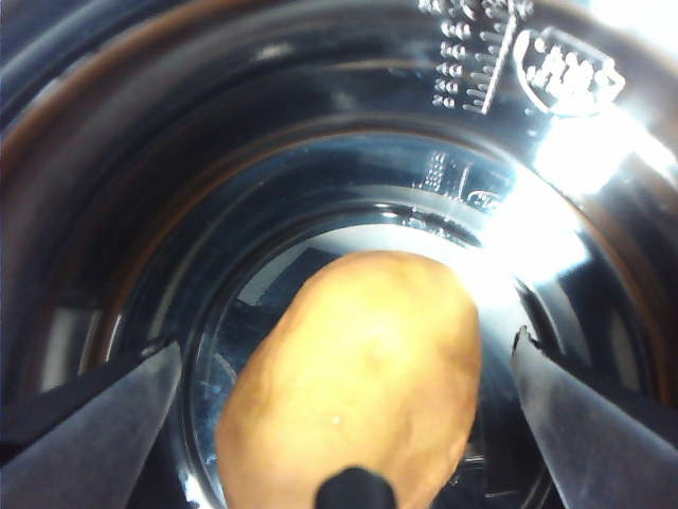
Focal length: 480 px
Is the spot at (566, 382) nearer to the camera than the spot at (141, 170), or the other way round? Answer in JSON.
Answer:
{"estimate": "spot at (566, 382)"}
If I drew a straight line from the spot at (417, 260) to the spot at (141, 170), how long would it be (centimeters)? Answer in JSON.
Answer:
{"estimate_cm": 7.7}
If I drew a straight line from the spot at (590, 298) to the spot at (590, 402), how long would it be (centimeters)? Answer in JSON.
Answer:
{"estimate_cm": 5.0}
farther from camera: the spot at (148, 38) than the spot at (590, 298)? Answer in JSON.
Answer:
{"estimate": false}
